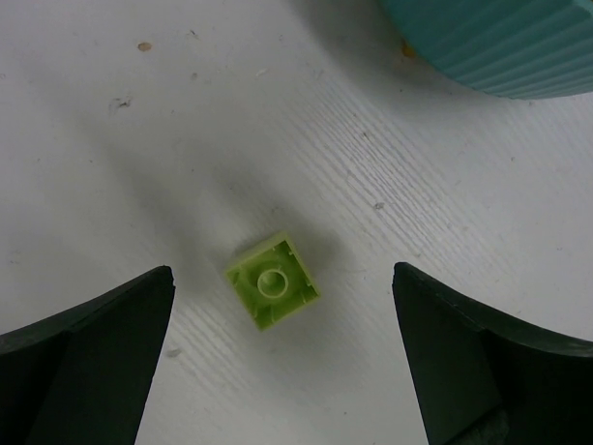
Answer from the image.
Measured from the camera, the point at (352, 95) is 0.179 m away.
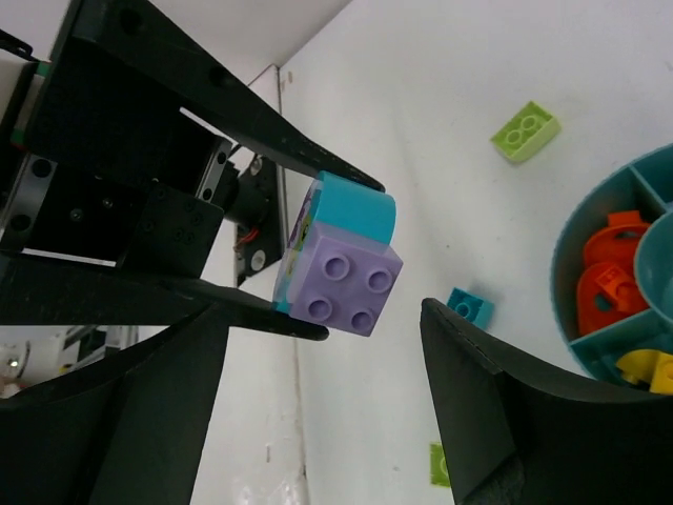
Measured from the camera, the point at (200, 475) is 0.547 m away.
